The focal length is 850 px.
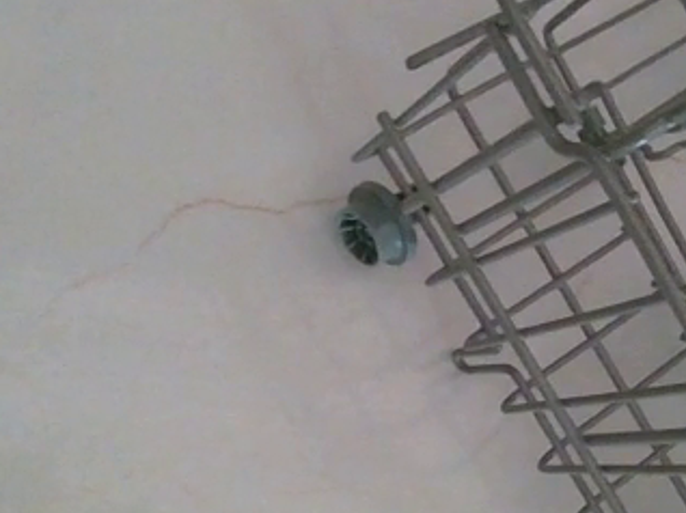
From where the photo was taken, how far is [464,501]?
0.350 m

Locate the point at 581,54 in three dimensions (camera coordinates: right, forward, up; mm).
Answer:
(120, 422, 101)

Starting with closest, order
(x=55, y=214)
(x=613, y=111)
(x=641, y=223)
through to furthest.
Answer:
(x=641, y=223) < (x=55, y=214) < (x=613, y=111)

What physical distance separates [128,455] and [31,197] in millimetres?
98

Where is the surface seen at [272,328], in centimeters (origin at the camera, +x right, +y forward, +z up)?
(-2.6, 34.1, -2.9)

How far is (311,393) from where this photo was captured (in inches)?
13.38

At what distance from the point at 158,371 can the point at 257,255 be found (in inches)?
2.34

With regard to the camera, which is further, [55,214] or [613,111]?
[613,111]

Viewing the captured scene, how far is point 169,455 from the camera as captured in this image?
1.038 feet

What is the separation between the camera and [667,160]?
1.412 ft

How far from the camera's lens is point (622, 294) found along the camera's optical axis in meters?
0.392

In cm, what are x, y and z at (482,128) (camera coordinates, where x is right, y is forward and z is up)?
(6.5, 39.5, 5.9)

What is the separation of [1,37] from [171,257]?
0.097 metres

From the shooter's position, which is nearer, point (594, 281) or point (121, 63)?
point (121, 63)

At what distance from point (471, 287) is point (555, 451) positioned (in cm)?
8.3

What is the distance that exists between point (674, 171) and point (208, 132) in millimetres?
238

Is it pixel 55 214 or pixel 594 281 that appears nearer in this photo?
pixel 55 214

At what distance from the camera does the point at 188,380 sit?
325mm

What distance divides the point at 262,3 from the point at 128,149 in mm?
88

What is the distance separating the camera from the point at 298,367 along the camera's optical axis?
34.1 centimetres

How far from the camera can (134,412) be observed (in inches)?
12.45

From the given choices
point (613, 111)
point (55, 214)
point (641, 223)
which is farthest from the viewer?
point (613, 111)

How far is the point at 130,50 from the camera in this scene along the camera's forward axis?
1.143 ft
